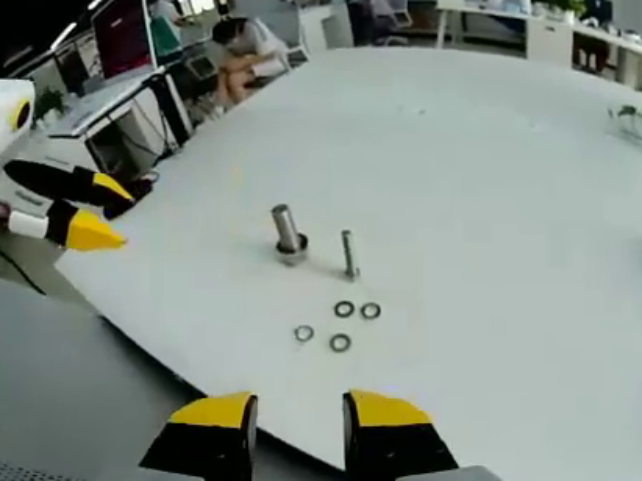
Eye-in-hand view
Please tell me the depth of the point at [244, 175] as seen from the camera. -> 53.3 cm or so.
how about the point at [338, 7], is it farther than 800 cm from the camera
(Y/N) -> N
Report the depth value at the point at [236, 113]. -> Roughly 78.2 cm.
